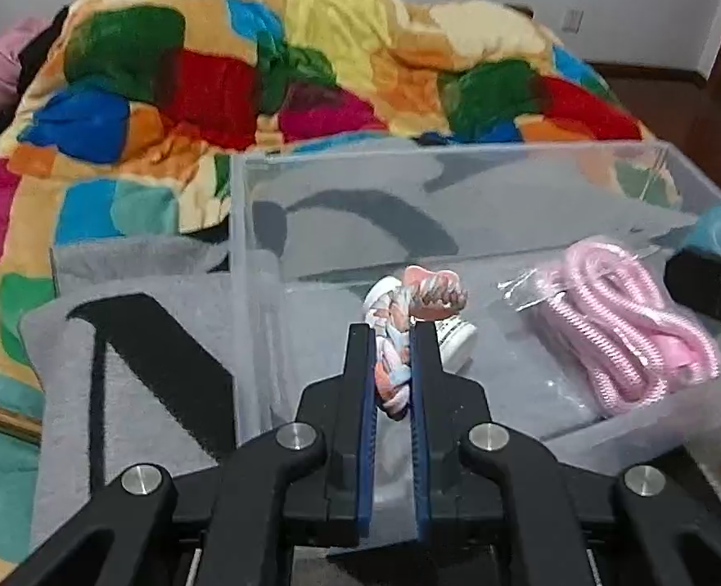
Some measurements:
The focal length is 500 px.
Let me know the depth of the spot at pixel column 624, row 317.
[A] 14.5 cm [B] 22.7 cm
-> [B] 22.7 cm
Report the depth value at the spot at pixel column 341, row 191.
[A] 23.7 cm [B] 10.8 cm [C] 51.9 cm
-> [A] 23.7 cm
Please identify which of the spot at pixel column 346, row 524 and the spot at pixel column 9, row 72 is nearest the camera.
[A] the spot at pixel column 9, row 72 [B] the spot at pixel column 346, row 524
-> [B] the spot at pixel column 346, row 524
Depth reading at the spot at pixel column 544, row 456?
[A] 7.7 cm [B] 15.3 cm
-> [A] 7.7 cm
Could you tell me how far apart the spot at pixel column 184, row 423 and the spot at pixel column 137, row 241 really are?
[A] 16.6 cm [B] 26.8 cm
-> [B] 26.8 cm
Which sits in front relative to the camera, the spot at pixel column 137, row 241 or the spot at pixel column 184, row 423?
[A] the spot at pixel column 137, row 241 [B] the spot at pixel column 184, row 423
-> [B] the spot at pixel column 184, row 423
